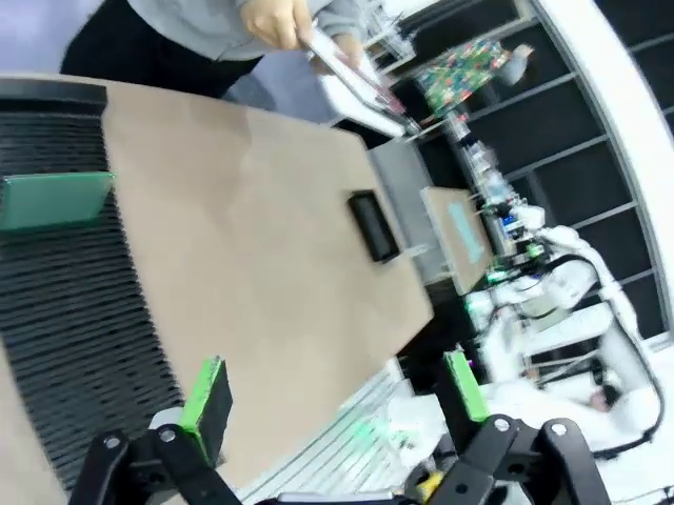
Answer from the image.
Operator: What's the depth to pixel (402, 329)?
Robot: 0.915 metres.
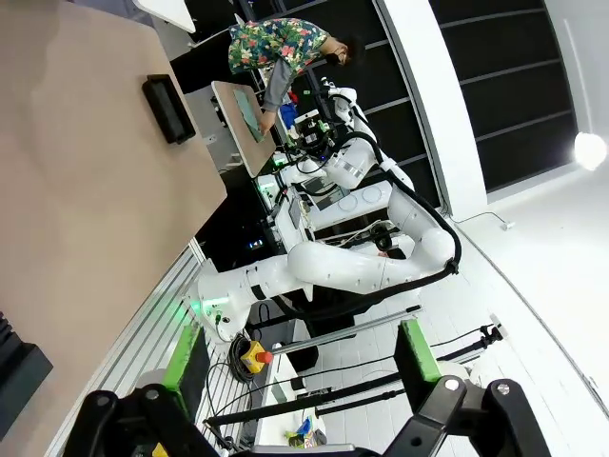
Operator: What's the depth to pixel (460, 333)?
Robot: 2.892 metres.
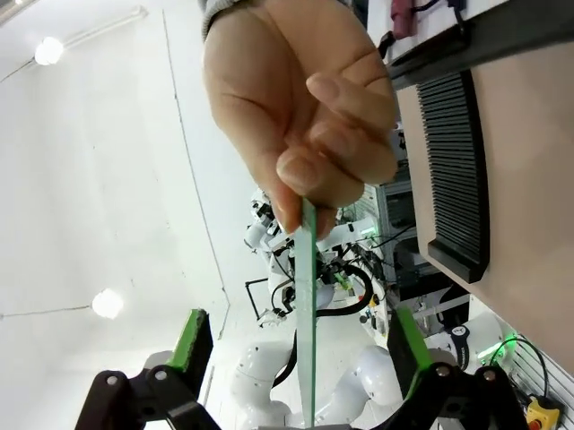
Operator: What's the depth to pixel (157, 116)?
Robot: 4.594 metres.
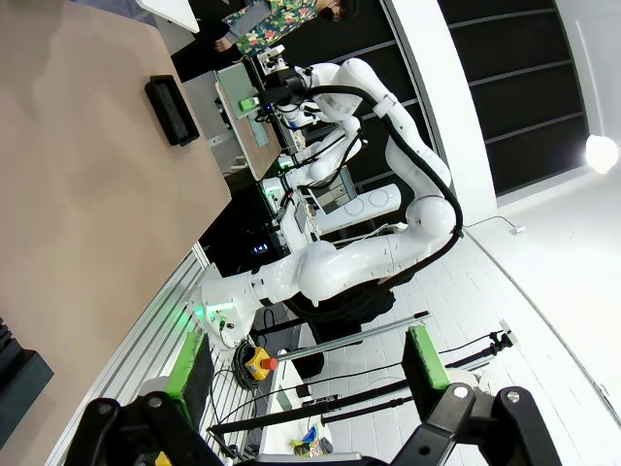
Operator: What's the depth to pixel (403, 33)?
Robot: 3.807 metres.
